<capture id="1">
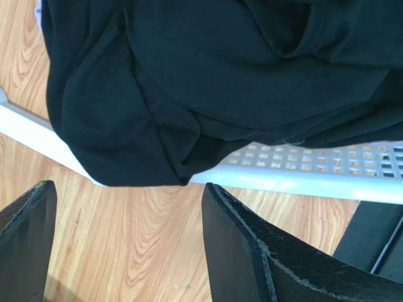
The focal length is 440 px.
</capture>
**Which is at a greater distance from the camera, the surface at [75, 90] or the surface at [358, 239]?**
the surface at [358, 239]

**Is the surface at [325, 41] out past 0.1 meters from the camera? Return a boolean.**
true

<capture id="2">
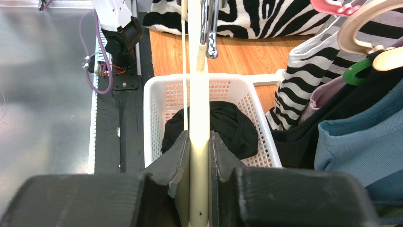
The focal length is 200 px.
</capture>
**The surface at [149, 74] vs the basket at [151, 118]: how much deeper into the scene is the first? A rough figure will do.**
0.17 meters

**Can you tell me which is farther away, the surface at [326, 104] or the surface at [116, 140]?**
the surface at [116, 140]

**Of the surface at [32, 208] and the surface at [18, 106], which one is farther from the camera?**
the surface at [18, 106]

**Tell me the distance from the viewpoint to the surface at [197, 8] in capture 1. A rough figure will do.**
0.27 meters

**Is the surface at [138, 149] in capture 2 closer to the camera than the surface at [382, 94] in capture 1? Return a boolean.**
false

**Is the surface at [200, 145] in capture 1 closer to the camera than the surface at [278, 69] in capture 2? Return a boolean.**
true

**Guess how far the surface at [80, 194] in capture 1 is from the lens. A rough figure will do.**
0.48 meters

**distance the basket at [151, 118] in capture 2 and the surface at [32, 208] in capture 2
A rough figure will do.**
0.41 meters

